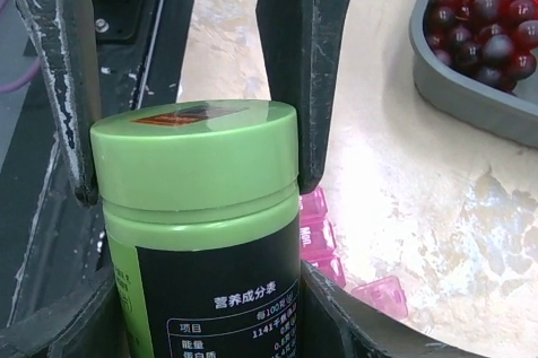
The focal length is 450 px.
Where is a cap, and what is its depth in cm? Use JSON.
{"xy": [208, 154], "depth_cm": 8.5}
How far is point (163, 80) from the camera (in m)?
0.43
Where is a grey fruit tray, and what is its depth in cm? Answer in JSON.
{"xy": [532, 118], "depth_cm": 30.3}
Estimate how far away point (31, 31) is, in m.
0.09
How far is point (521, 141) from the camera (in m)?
0.35
